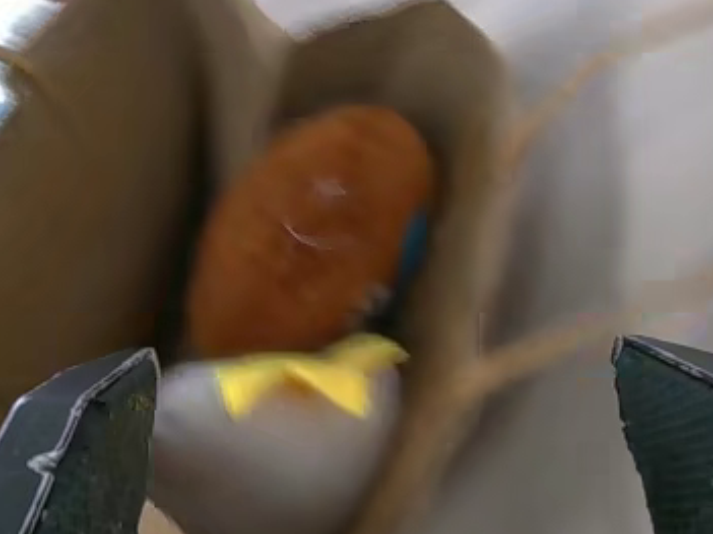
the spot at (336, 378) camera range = 7.1 in
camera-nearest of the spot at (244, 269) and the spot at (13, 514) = the spot at (13, 514)
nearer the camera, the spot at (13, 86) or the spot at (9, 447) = the spot at (9, 447)
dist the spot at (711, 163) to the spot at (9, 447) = 6.3 in
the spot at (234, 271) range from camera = 8.5 in
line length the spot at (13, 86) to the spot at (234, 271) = 3.2 in
